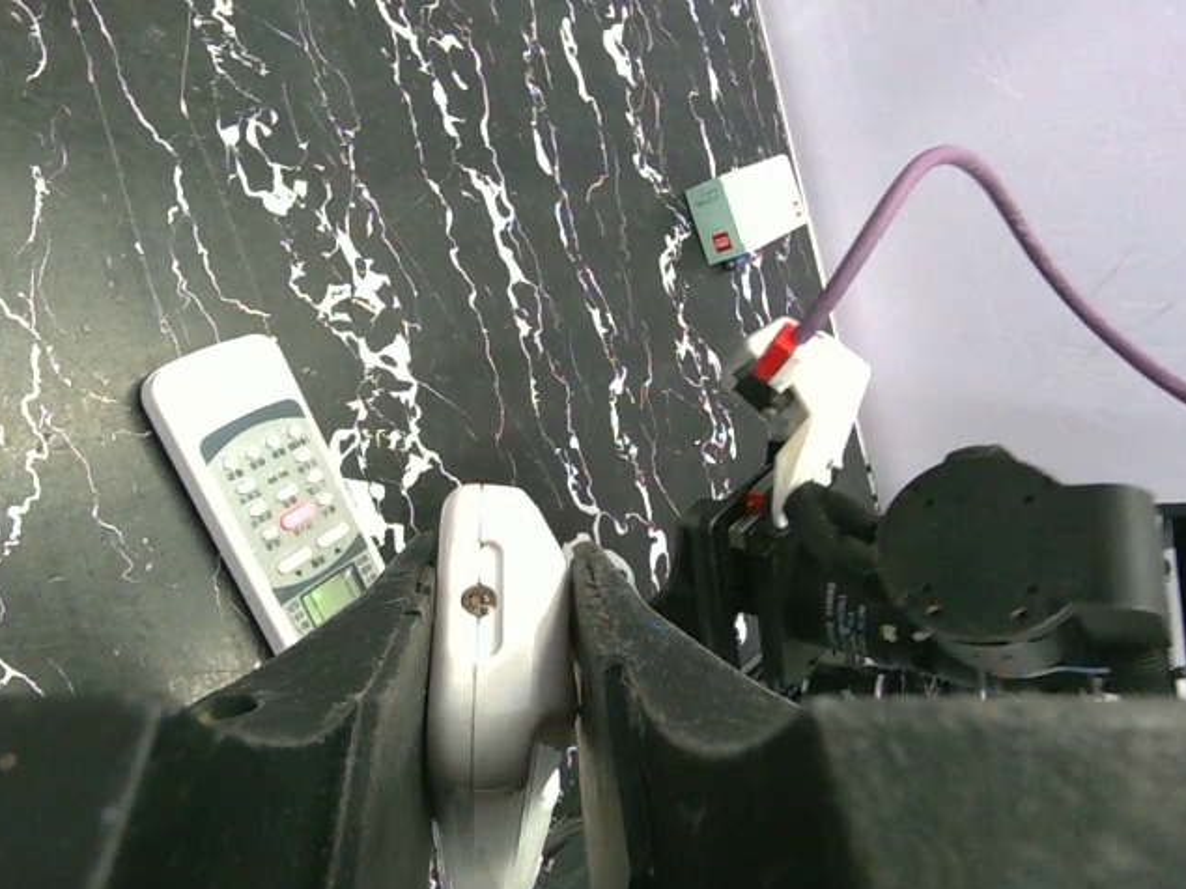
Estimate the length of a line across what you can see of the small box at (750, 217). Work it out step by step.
Actual span ≈ 5.7 cm
Edges: (734, 170), (761, 247)
Span in pixels = √((761 - 734)² + (247 - 170)²) = 82 px
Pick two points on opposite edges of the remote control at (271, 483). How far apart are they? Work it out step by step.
Actual span ≈ 5.3 cm
Edges: (203, 518), (327, 456)
Span in pixels = √((327 - 203)² + (518 - 456)²) = 139 px
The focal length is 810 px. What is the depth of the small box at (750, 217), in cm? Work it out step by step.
Depth = focal length · actual span / span in pixels = 810 · 5.7 / 82 = 56.3 cm
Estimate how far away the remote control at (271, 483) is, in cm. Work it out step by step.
Depth = focal length · actual span / span in pixels = 810 · 5.3 / 139 = 30.9 cm
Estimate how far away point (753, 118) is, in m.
0.67
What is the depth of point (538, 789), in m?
0.11
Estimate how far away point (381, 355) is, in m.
0.36
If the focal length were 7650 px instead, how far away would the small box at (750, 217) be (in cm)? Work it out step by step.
Depth = focal length · actual span / span in pixels = 7650 · 5.7 / 82 = 531.8 cm
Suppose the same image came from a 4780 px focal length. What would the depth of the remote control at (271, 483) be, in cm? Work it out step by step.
Depth = focal length · actual span / span in pixels = 4780 · 5.3 / 139 = 182.3 cm
